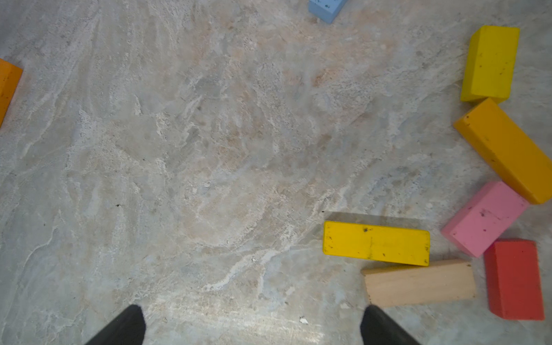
Estimate depth: point (x=429, y=193). Measure in m. Roughly is fine.
0.24
I want to know how far point (x=65, y=227) is from point (x=119, y=143). Measure in m. Roughly is fine.
0.12
Depth estimate for point (x=119, y=143), please. Measure in m. Roughly is fine.
0.27
